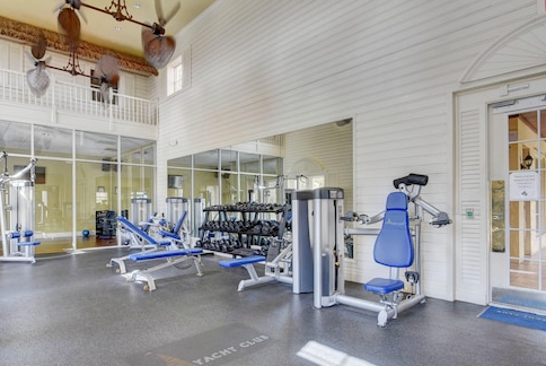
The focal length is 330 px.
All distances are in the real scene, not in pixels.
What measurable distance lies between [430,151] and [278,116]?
9.42 feet

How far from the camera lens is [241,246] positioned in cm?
693

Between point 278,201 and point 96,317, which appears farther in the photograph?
point 278,201

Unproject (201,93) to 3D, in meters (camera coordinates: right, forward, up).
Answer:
(-1.89, 8.52, 2.32)

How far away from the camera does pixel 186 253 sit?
509 cm

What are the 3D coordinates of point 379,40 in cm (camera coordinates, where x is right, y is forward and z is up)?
(147, 494, 200)

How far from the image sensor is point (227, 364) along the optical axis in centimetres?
233

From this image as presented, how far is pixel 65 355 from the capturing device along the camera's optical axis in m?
2.37

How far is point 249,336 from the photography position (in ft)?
9.38

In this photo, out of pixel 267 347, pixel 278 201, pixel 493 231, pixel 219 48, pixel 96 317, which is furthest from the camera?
pixel 219 48

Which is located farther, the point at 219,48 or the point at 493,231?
the point at 219,48

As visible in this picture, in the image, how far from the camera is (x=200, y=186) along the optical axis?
9.03 meters

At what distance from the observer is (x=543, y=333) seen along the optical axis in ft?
10.5

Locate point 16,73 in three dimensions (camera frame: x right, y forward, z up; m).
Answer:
(-7.10, 8.55, 3.01)

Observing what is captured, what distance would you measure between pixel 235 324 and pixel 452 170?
3.15m

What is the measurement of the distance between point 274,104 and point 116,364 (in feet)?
17.2

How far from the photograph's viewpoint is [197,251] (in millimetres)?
5218

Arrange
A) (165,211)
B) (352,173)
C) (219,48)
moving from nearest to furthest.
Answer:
1. (352,173)
2. (219,48)
3. (165,211)

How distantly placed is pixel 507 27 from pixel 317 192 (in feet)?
8.86

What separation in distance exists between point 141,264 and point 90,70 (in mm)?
7209

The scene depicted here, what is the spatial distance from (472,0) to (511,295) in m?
3.40

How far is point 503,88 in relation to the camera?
160 inches
